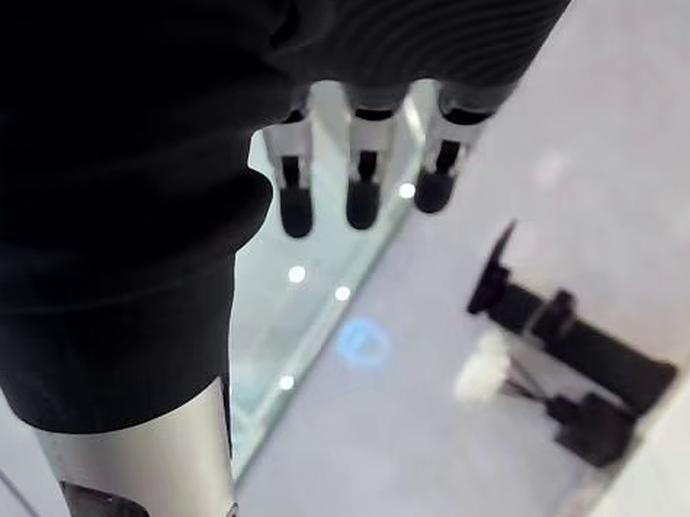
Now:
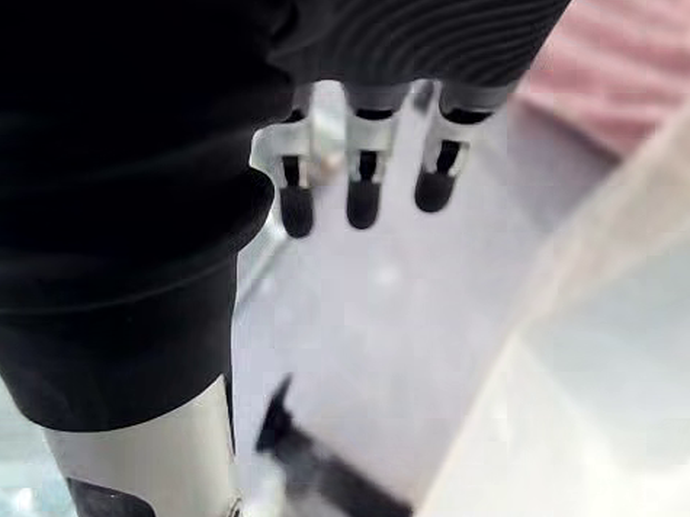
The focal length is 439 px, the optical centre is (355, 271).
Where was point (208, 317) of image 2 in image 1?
on the gripper
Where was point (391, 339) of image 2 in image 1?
[621, 185]
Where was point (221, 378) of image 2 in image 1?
on the gripper
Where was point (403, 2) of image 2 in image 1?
on the gripper
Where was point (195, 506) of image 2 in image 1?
on the gripper
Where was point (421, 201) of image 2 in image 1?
on the gripper
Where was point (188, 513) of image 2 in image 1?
on the gripper
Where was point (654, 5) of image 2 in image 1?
out of view
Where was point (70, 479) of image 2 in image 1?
on the gripper
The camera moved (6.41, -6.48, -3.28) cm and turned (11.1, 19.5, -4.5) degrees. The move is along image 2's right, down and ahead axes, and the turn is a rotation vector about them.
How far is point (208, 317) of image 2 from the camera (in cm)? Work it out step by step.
In image 1: it moves with the camera, so can't triangulate
Depth by eye ≈ 6.5 cm
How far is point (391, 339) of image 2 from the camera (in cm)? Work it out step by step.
In image 1: (621, 185)
Lens distortion: small
Without the rotation = (621, 185) rotated by (-11.1, -19.5, 4.5) degrees = (446, 290)
Parallax in x = 446 - 391 = 55 px
Pixels from centre = 446 - 355 = 91 px
Depth = (focal length × move right - pixels from centre × move ahead) / parallax = (439 × 6.41 - 91 × (-3.28)) / 55 = (2813.99 - (-298.48)) / 55 = 3112.47 / 55 = 56.6 cm
